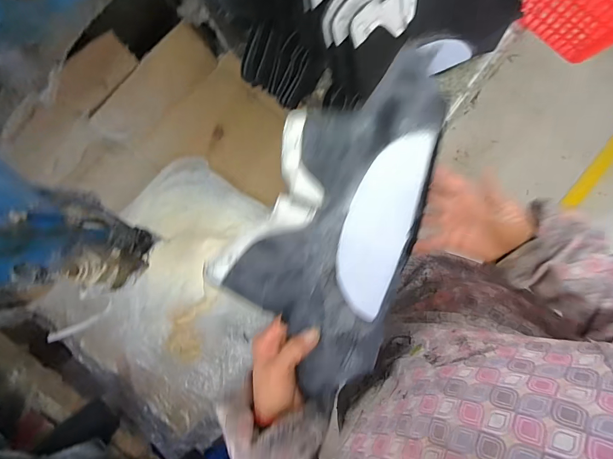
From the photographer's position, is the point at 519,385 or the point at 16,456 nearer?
the point at 519,385

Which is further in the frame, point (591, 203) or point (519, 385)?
point (591, 203)

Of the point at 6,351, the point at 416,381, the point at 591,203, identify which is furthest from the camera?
the point at 591,203

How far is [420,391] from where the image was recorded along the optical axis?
0.27 meters

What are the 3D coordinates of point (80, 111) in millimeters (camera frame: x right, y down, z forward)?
(-350, -185, 589)

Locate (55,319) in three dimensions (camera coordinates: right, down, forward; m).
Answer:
(-0.470, 0.171, 0.715)

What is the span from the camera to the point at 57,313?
723 mm

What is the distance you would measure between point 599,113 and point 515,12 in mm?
1009

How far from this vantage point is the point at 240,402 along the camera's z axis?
36.7 cm

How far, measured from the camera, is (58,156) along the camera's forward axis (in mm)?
624

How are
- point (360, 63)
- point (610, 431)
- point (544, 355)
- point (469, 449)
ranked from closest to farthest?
point (610, 431)
point (469, 449)
point (544, 355)
point (360, 63)

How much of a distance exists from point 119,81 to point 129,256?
1.198 feet

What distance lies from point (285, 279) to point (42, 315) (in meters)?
0.60

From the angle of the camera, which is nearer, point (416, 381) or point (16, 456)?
point (416, 381)

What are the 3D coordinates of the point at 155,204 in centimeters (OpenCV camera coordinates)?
(-28.3, -4.9, 70.4)

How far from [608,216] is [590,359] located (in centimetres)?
141.5

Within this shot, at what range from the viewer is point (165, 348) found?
71.1 cm

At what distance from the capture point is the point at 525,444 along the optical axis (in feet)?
0.60

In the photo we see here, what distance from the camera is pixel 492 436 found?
0.646 ft

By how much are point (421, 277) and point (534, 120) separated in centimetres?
104.7

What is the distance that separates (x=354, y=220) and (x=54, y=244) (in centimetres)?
26.9

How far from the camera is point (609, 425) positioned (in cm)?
16.7

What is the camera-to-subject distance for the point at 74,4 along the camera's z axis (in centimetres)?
39.5
